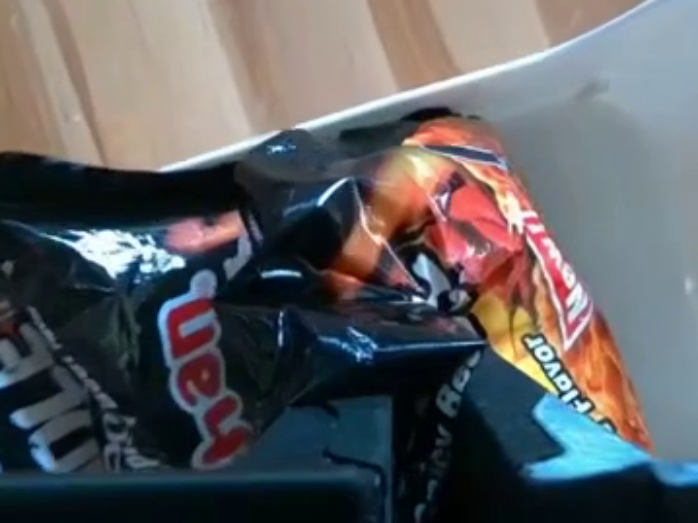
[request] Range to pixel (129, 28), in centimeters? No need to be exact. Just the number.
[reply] 18
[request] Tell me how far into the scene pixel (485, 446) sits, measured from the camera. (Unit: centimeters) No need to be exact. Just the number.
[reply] 7
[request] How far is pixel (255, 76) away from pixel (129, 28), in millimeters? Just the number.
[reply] 40
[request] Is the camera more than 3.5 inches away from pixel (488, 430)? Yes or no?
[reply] No.
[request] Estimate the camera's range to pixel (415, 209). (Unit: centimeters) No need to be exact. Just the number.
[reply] 10
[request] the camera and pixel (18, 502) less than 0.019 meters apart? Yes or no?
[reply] No.
